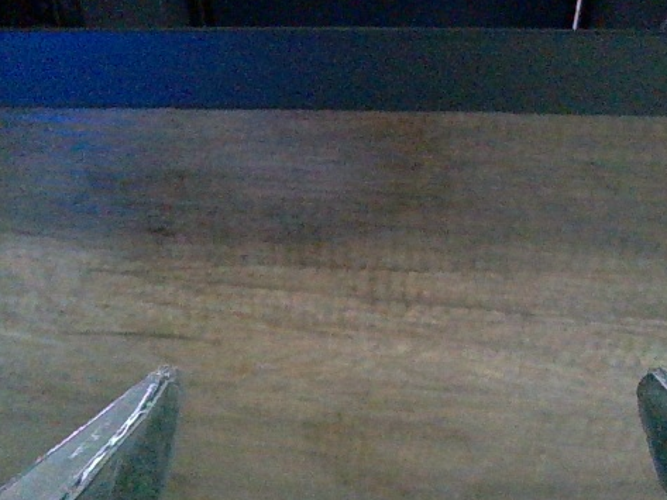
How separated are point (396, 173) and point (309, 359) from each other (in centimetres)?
8.9

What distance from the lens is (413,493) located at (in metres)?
0.267

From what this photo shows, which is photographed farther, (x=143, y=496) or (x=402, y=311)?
(x=402, y=311)

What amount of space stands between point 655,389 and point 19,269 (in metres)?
0.234

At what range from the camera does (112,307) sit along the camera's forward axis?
0.783 feet

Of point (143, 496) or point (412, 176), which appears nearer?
point (143, 496)

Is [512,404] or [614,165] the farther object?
[512,404]

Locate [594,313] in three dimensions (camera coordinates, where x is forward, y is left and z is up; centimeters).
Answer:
(21.1, -10.1, -2.4)

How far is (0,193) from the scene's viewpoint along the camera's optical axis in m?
0.223

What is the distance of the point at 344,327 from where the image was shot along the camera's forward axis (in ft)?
0.751

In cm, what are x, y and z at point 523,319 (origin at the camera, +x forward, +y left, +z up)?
(21.6, -7.5, -2.7)

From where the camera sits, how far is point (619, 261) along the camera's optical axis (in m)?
0.201

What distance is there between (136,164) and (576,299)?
0.173 metres

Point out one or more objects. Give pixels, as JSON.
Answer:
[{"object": "dark crossbar", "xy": [360, 71]}]

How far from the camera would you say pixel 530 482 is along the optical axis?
0.253 m

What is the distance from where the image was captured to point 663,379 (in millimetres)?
91

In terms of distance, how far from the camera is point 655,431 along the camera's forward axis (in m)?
0.093
